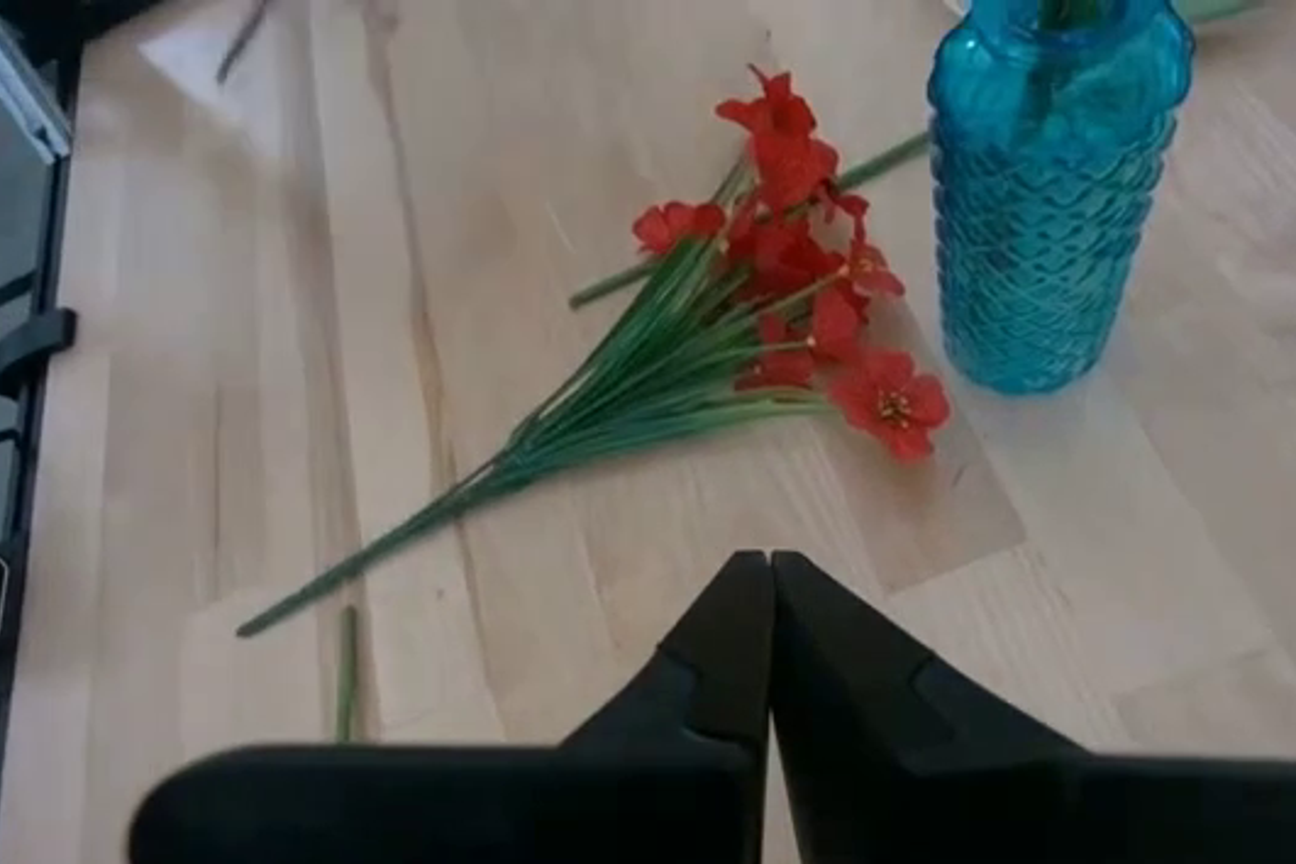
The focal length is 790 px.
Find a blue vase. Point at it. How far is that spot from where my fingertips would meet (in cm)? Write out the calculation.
Where the fingertips would meet: at (776, 579), depth ≈ 10.9 cm
Blue vase: at (1055, 86), depth ≈ 16.1 cm
Forward = object depth − fingertip depth = 16.1 − 10.9 = 5.2 cm
Right of the fingertips ≈ 6.2 cm
Down from the fingertips ≈ -9.2 cm
Distance = √(forward² + right² + down²) = √(5.2² + 6.2² + (-9.2)²) = 12.3 cm
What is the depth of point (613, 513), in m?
0.293
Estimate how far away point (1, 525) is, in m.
0.380
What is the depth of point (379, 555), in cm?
31.7
